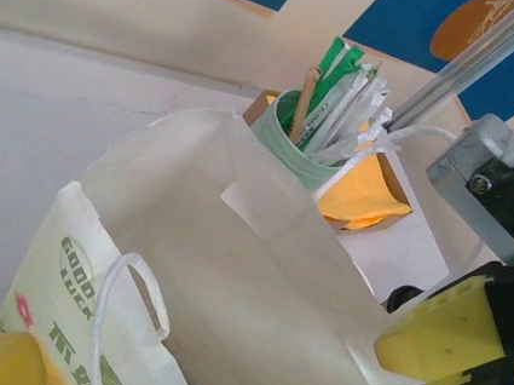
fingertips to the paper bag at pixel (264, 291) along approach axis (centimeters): 18.4
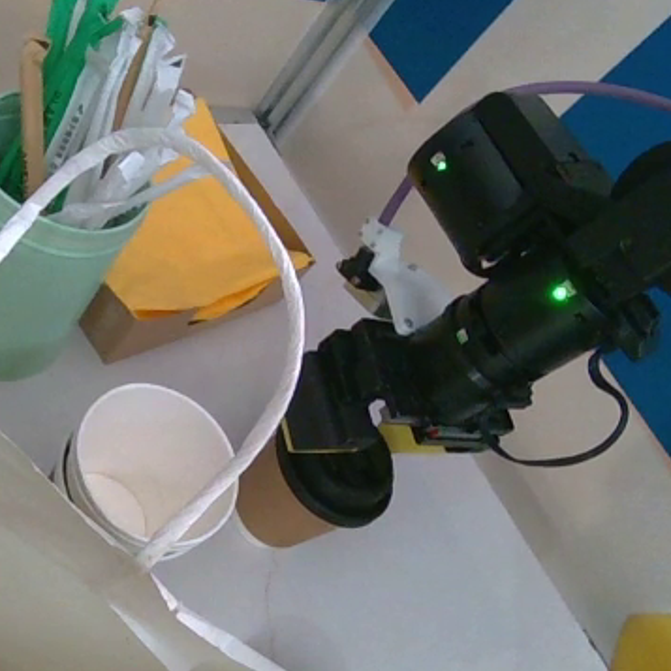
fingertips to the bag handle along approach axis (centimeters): 12.0
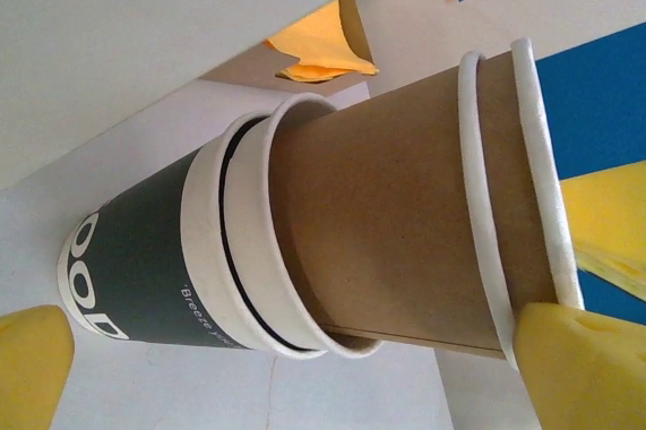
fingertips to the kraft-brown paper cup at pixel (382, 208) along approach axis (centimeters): 2.4
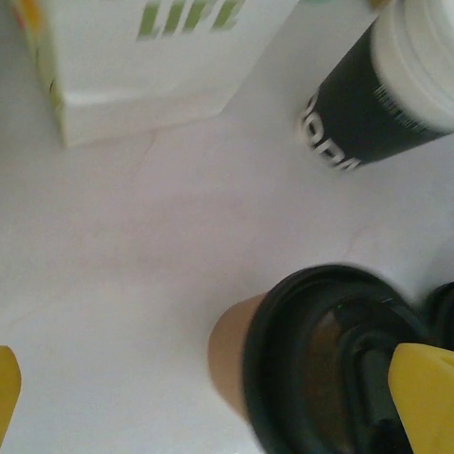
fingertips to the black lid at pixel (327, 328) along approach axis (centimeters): 3.7
